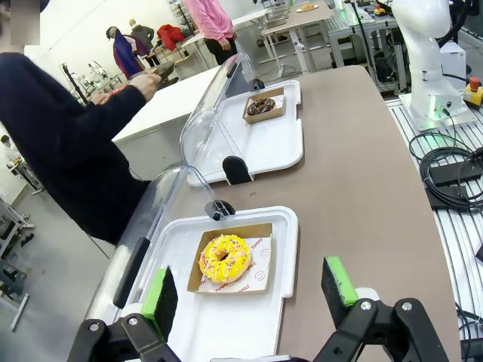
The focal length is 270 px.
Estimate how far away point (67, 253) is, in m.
2.301
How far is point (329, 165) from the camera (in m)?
0.572
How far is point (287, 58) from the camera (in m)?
3.457
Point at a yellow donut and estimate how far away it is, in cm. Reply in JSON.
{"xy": [225, 256], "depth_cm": 47.6}
